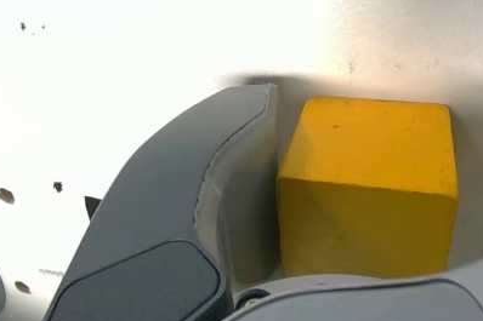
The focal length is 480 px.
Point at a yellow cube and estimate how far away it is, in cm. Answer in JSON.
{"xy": [370, 189], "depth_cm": 10.5}
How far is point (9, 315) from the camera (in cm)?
26.6
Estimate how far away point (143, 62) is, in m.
0.150
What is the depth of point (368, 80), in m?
0.134
